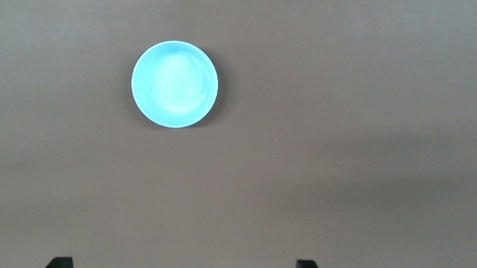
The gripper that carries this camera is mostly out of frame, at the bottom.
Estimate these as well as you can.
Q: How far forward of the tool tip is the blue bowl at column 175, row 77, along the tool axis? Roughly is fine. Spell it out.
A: Forty-one centimetres
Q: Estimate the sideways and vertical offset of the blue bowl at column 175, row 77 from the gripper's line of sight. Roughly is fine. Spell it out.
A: Left: four centimetres, up: nine centimetres
